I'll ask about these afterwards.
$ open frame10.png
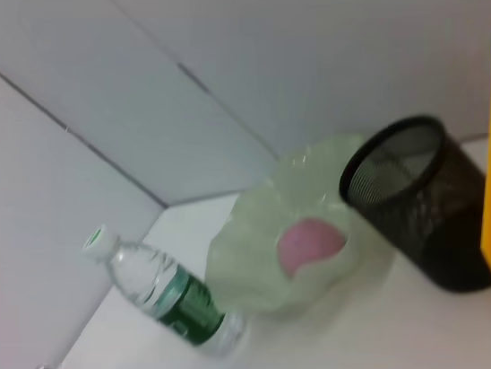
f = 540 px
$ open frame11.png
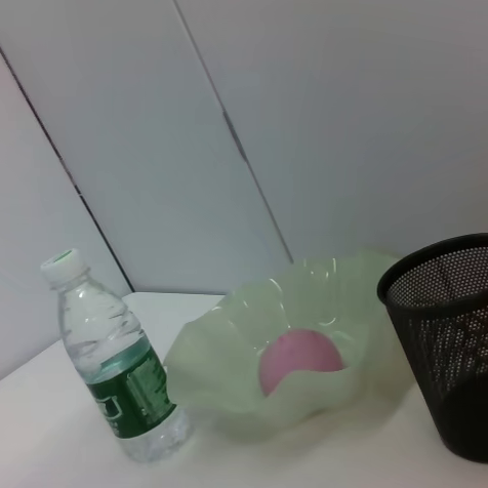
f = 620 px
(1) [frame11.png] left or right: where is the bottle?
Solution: left
